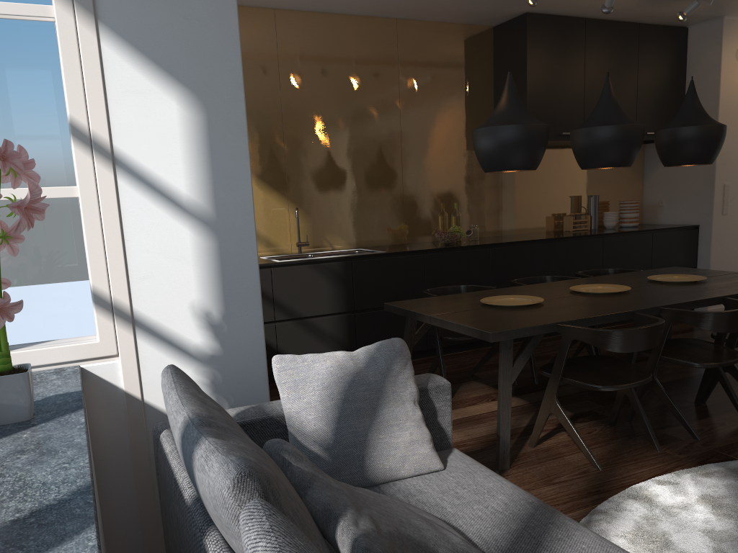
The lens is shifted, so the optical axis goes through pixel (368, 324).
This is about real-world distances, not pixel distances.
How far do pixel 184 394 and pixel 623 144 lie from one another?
3002mm

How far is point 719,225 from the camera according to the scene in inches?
246

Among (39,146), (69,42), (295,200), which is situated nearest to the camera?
(69,42)

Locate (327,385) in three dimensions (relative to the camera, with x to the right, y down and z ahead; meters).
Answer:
(-0.13, 0.19, 1.95)

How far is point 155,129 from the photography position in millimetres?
2090

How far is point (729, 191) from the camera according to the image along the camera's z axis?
20.5ft

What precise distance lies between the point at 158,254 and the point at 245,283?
0.32 metres

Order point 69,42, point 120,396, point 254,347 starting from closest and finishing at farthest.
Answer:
point 69,42 < point 120,396 < point 254,347

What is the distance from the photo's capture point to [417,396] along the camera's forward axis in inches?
82.3

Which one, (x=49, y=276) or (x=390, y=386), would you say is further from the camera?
(x=49, y=276)

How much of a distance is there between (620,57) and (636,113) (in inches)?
21.2

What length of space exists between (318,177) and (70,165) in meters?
16.4

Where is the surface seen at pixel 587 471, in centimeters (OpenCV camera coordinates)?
(102, 69, 298)

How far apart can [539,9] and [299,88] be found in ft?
7.01

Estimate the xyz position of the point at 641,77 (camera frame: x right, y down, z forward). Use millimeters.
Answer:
(2570, -2335, 6019)

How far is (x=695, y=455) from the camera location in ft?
10.2

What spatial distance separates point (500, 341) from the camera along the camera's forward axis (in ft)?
9.96

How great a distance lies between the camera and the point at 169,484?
164 centimetres

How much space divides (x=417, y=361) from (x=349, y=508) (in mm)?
3823

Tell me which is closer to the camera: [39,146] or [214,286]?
[214,286]

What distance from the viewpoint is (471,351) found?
538 cm

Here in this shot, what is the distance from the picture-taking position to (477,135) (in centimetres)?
338

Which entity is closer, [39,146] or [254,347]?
[254,347]
